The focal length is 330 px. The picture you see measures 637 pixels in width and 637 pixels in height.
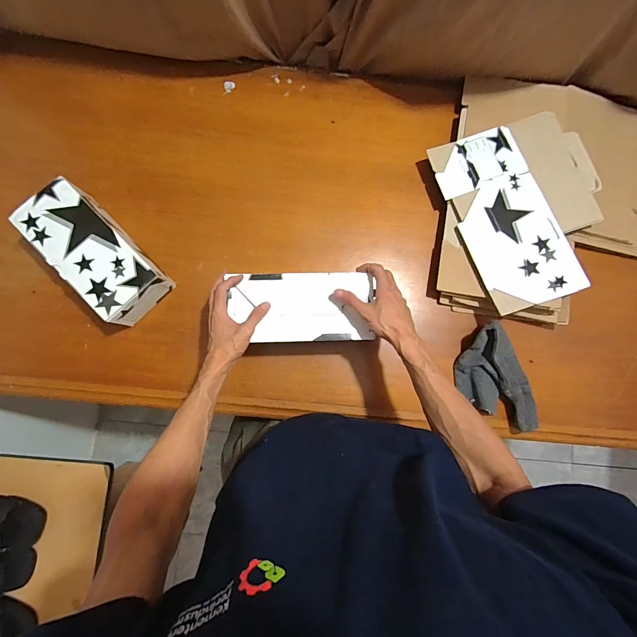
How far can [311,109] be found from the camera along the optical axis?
0.720m

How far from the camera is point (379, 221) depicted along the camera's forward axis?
71.4 cm

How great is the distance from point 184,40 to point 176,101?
10.9 centimetres

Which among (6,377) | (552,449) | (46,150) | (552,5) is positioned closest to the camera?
(552,5)

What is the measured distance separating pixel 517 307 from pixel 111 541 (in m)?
0.692

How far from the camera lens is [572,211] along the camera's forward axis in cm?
68.4

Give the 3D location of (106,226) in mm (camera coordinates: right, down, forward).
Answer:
(-377, -163, 592)

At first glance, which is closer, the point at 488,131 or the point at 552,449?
the point at 488,131

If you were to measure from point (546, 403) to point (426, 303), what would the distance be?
1.106 feet

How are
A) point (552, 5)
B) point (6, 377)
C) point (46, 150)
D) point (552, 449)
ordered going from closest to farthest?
point (552, 5), point (6, 377), point (46, 150), point (552, 449)

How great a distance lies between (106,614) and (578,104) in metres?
1.020

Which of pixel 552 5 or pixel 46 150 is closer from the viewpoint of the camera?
pixel 552 5

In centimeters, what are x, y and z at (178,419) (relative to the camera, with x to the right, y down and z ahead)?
(-18.2, 13.2, 43.3)

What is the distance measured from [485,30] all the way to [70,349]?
94.7cm

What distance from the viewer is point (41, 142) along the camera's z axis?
0.694 m

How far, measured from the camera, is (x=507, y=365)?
65.2 cm

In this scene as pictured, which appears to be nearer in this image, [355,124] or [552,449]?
[355,124]

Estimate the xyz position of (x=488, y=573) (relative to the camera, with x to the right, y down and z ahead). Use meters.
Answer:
(0.100, 0.151, 0.196)

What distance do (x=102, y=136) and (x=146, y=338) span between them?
1.434 ft

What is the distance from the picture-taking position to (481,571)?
197mm

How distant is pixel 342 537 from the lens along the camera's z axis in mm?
231

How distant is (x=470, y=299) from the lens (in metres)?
0.667

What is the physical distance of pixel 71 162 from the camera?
2.246ft
